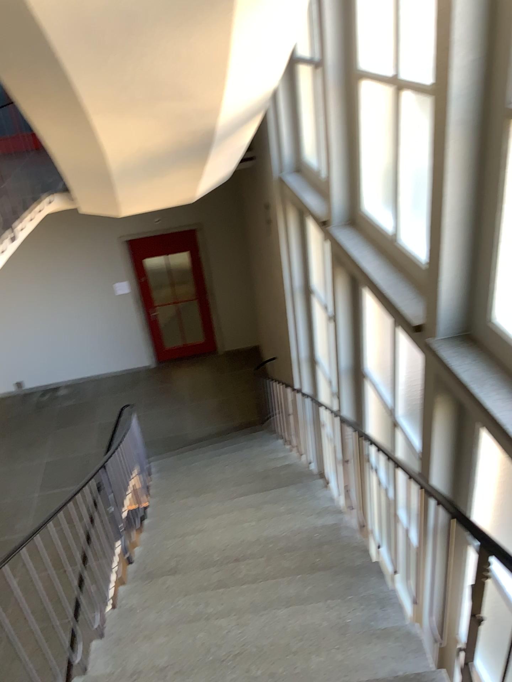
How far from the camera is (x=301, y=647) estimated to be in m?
2.62

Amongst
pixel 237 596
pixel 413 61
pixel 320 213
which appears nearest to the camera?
pixel 413 61

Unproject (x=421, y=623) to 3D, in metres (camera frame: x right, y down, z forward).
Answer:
(0.76, 1.32, 2.57)

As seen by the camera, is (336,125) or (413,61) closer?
(413,61)

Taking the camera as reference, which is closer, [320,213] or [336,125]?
[336,125]

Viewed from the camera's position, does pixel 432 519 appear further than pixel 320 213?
No

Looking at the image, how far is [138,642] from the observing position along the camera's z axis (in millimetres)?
2893

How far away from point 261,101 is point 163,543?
125 inches

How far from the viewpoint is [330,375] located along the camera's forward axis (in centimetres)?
476

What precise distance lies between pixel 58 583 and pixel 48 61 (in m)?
2.38

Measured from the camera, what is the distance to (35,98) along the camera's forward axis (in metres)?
3.07

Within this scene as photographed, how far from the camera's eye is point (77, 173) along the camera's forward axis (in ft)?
14.2

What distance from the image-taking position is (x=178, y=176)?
475 centimetres

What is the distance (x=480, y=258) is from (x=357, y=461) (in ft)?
6.78

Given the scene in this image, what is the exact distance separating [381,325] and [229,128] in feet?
5.78

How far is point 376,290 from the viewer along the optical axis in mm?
3215

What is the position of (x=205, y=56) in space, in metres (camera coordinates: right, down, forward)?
(-0.24, -1.35, 2.74)

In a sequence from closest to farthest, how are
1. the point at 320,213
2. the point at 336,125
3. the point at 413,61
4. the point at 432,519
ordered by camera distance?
the point at 413,61 < the point at 432,519 < the point at 336,125 < the point at 320,213

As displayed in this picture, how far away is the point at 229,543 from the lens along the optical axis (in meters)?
3.95

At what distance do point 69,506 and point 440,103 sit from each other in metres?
2.51

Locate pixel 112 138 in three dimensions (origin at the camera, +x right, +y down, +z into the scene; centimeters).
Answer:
(-90, -122, 355)

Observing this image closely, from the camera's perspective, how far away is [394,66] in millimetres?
2893

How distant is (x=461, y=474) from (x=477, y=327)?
3.04ft
